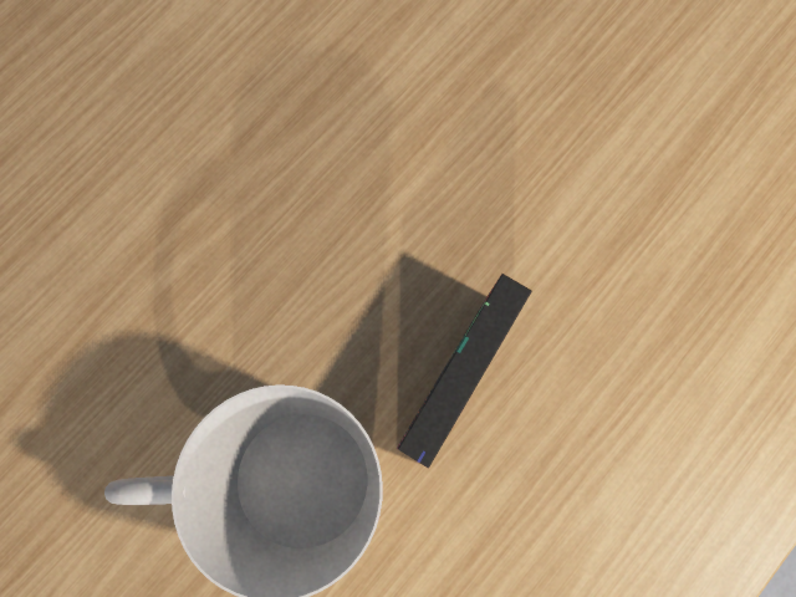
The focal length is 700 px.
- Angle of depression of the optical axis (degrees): 78
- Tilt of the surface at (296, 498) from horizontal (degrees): 0
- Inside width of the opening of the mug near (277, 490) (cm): 8
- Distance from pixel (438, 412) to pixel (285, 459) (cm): 10
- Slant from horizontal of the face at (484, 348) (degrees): 0
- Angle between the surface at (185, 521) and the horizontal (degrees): 88
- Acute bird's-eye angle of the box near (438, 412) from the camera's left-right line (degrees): 59
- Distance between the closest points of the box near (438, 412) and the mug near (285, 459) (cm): 1
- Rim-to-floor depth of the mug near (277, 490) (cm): 8
